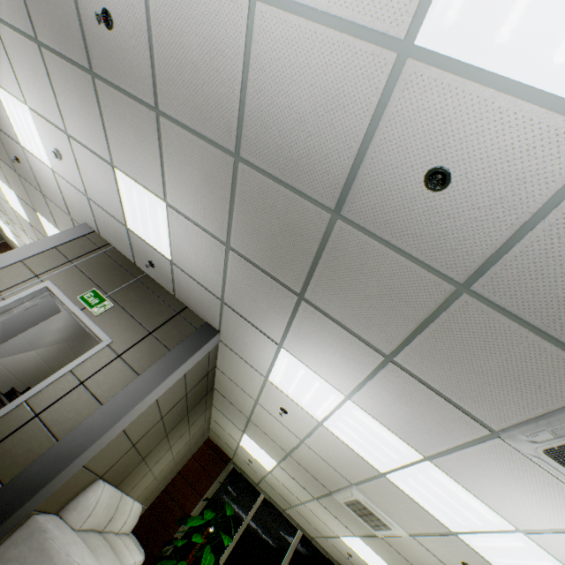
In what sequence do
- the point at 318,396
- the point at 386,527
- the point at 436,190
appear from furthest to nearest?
the point at 386,527
the point at 318,396
the point at 436,190

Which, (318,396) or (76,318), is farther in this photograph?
(76,318)

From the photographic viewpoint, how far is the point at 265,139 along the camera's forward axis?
2.15 m

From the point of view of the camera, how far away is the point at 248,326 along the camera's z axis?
3789 mm

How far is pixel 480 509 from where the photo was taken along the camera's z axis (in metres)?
2.97

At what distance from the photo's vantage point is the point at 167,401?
14.1 feet

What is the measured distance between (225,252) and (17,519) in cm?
331

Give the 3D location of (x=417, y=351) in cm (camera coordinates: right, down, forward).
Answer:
(113, 58, 237)

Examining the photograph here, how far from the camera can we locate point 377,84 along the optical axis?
156 cm

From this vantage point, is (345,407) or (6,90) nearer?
(345,407)

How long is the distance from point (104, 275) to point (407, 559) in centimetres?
696

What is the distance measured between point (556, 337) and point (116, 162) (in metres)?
4.57

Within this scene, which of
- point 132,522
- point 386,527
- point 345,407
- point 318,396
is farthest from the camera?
point 132,522

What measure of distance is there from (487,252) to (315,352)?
79.1 inches

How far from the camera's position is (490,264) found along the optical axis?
1.71 metres

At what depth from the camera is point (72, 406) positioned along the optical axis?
335cm

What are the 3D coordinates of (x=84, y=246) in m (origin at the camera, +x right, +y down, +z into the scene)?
(-3.48, -0.63, 4.96)

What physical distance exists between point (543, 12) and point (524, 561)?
185 inches

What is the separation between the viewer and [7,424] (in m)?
3.11

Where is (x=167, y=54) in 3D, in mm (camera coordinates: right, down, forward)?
(-924, -1830, 2266)

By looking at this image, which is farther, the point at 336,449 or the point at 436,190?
the point at 336,449

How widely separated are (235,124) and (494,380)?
9.11ft

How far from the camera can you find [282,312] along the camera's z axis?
3.17 meters
